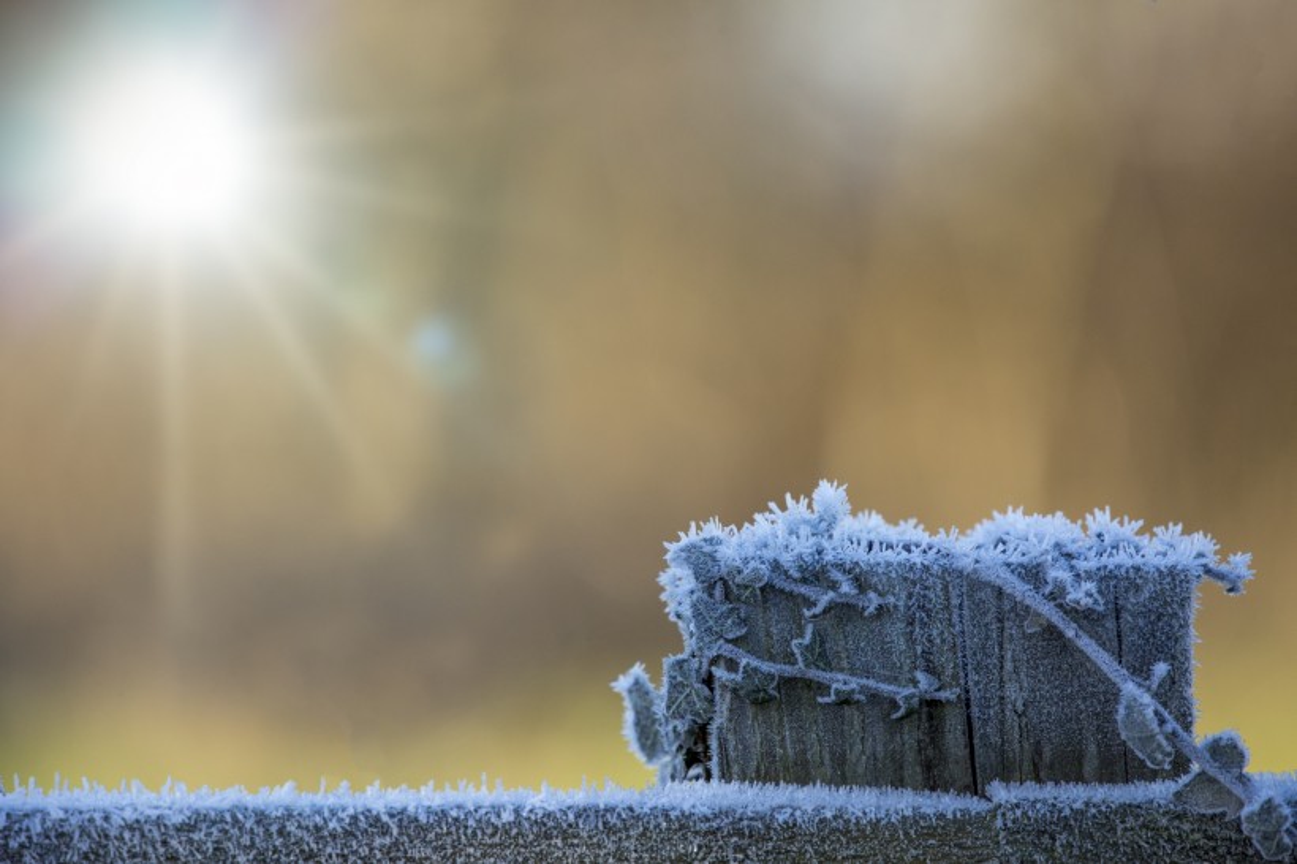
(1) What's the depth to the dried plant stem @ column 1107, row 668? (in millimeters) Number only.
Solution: 363
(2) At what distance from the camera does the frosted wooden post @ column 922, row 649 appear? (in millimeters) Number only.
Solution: 372
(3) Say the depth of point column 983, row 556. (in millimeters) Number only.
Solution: 372
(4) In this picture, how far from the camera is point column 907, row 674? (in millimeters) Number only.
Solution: 371
